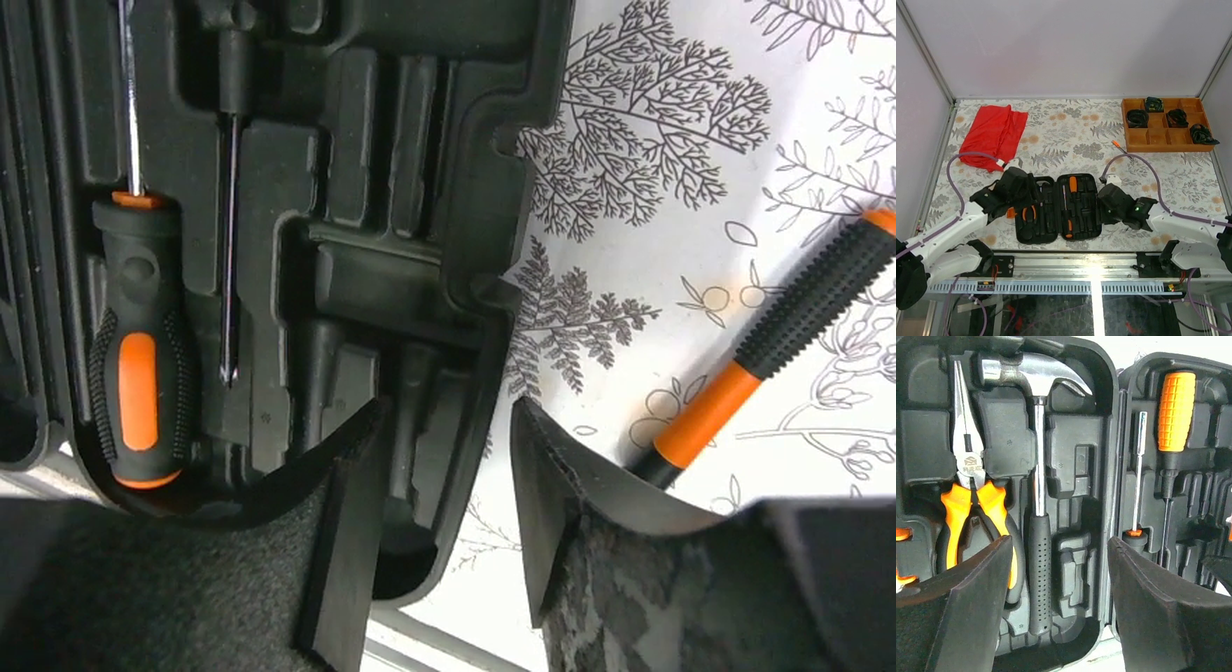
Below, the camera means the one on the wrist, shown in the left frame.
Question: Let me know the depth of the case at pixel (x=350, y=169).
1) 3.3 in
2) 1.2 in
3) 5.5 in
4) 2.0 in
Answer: 3

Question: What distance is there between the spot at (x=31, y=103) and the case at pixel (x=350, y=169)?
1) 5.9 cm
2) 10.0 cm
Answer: 2

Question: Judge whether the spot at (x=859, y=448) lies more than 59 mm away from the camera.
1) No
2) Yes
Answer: 2

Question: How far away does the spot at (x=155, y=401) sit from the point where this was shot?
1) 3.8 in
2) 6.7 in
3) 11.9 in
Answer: 2

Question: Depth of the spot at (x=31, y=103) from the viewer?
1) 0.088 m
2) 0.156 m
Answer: 2

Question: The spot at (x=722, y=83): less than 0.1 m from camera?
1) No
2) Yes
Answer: 1

